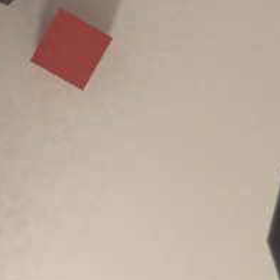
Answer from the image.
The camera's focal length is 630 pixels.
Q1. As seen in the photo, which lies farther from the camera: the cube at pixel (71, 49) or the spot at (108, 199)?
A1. The spot at (108, 199)

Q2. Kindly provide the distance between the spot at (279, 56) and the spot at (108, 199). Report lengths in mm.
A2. 161 millimeters

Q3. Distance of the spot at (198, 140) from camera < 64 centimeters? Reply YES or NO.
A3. YES

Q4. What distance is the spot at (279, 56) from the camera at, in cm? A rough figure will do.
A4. 46 centimeters

